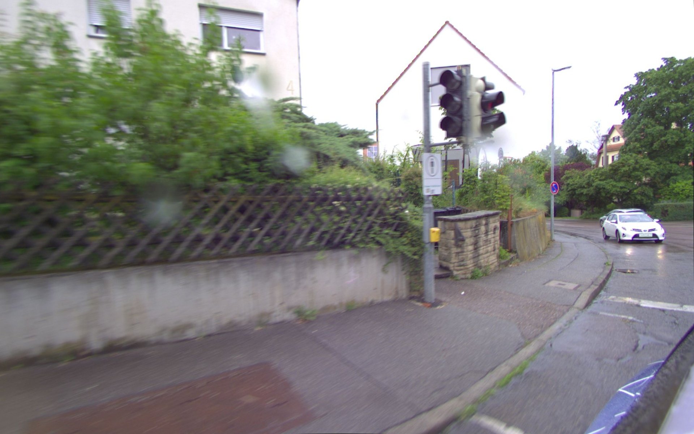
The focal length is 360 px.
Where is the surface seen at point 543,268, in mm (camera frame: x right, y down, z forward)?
(4887, 1309, 8707)

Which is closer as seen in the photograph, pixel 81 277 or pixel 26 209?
pixel 81 277

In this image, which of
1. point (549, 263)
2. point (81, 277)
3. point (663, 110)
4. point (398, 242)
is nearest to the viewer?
point (81, 277)

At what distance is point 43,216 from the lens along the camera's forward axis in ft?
10.6

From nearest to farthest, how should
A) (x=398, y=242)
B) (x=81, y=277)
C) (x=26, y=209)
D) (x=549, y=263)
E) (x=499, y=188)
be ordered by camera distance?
1. (x=81, y=277)
2. (x=26, y=209)
3. (x=398, y=242)
4. (x=549, y=263)
5. (x=499, y=188)

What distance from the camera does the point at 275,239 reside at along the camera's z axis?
4.71 m

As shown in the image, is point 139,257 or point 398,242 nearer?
point 139,257

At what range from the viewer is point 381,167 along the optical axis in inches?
548

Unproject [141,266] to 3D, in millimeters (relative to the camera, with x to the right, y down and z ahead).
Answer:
(-1980, 508, 3546)

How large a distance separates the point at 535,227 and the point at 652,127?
34.9m

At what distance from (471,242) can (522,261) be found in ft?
10.3

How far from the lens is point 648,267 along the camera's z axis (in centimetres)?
1009

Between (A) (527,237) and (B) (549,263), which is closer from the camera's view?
(B) (549,263)

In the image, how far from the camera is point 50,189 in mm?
3072

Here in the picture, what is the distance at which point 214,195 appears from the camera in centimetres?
383

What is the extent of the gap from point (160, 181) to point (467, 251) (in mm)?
5826

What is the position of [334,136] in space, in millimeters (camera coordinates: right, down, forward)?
(-216, -1965, 9537)

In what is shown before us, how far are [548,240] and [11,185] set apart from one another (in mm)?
16135

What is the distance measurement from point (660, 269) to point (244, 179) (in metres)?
11.2

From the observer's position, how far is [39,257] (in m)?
3.08

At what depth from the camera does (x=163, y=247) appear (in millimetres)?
3509

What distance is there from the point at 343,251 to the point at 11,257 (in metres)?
3.27

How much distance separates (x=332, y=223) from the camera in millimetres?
5109
